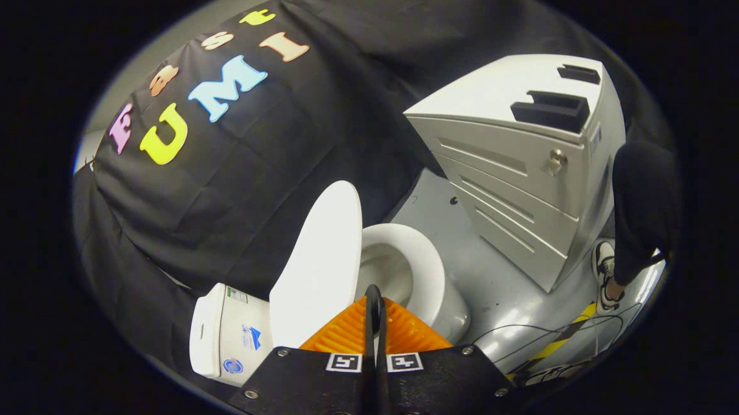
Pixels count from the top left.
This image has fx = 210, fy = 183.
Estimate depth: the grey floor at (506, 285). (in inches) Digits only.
19.9
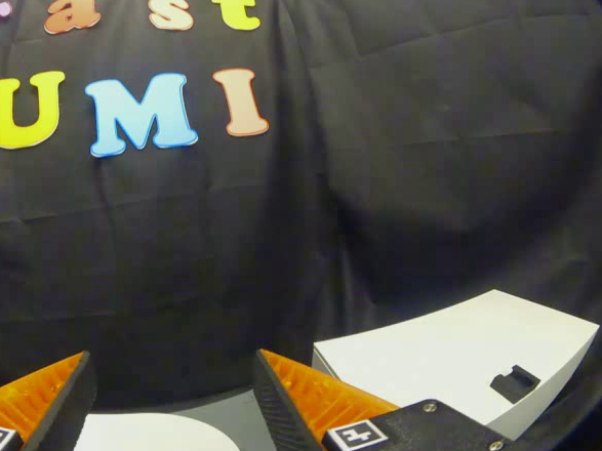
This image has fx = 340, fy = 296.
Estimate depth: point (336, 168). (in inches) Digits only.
45.0
